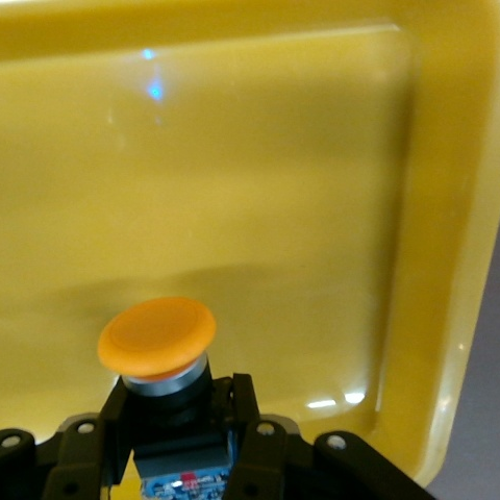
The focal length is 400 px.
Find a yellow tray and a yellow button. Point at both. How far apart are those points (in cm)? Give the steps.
Yellow tray: at (292, 166), depth ≈ 16.6 cm
Yellow button: at (160, 335), depth ≈ 13.7 cm
Difference across the image ≈ 8.1 cm
Depth difference = 16.6 - 13.7 = 2.9 cm
Distance = √(difference across the image² + depth difference²) = √(8.1² + 2.9²) = 8.6 cm
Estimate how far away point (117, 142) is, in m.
0.155
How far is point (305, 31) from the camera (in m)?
0.145
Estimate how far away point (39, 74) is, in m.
0.143
